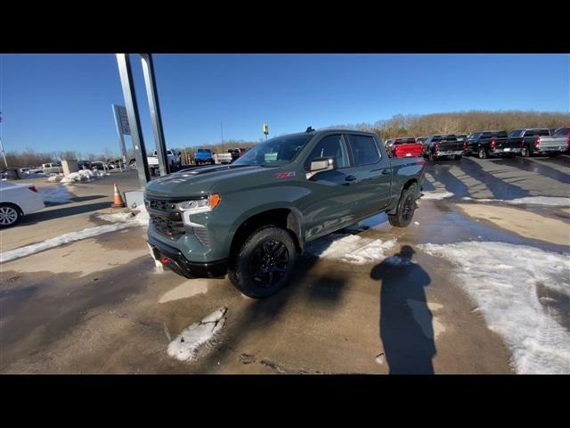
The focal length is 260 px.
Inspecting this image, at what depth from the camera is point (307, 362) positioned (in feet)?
6.72

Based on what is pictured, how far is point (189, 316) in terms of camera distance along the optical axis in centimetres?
276

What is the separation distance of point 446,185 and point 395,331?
10.1 meters

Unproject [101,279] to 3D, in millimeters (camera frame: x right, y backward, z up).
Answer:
(-2680, -3730, -954)

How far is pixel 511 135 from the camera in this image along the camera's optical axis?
19344 millimetres

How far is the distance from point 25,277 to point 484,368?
19.2ft

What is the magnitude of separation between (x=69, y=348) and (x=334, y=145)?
3.74 m

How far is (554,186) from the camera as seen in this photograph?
905cm

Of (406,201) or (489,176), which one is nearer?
(406,201)

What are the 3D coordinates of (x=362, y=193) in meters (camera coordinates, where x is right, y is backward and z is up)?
(1.22, -4.00, 0.31)

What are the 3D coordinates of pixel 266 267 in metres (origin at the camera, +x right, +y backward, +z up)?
(-0.21, -2.90, -0.60)

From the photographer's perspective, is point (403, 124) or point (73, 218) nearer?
point (73, 218)

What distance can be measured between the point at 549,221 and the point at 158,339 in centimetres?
742

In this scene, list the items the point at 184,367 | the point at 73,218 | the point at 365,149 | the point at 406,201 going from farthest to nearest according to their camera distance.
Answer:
the point at 73,218
the point at 406,201
the point at 365,149
the point at 184,367

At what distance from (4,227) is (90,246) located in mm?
4460

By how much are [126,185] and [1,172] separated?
2746cm

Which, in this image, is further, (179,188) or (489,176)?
(489,176)

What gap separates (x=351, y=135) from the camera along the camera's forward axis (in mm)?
3984

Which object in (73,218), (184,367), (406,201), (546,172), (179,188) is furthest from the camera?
(546,172)

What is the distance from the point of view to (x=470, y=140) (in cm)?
2155

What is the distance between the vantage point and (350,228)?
5.34 m

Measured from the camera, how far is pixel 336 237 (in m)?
4.79

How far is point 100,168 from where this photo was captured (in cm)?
3834
